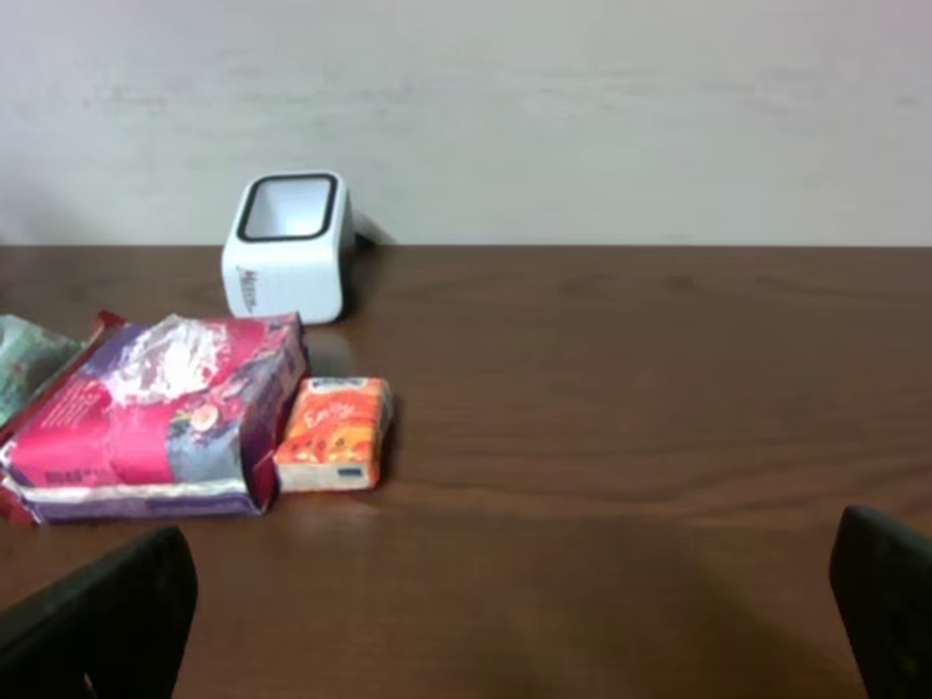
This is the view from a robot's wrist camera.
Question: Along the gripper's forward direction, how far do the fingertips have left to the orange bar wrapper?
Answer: 19.8 cm

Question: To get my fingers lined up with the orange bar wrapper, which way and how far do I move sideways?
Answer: left: 8.7 cm

